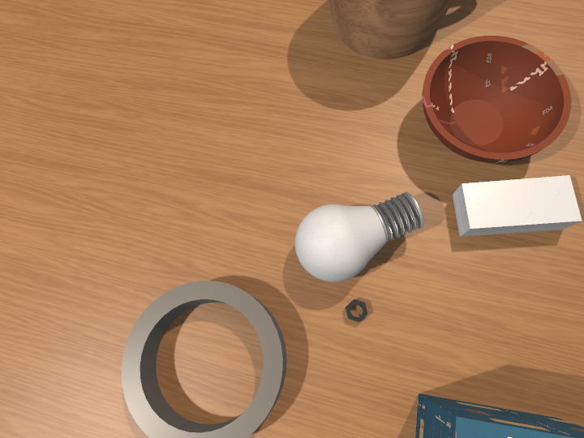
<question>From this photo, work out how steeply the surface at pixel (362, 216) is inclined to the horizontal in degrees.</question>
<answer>~28 degrees.</answer>
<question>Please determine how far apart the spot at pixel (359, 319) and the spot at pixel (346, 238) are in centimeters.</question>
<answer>~6.0 centimetres.</answer>
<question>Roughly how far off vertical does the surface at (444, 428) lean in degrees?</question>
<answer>~0 degrees.</answer>
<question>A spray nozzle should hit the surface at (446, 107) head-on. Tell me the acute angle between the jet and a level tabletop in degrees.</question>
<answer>~47 degrees.</answer>
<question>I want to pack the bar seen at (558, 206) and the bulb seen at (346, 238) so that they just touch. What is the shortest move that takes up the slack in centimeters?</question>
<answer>~3.0 centimetres.</answer>
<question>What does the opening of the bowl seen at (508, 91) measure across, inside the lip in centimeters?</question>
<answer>~8.3 centimetres.</answer>
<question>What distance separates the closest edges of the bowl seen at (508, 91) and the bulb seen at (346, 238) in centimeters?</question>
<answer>~4.1 centimetres.</answer>
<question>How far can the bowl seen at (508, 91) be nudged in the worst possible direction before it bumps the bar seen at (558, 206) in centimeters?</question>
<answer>~1.1 centimetres.</answer>
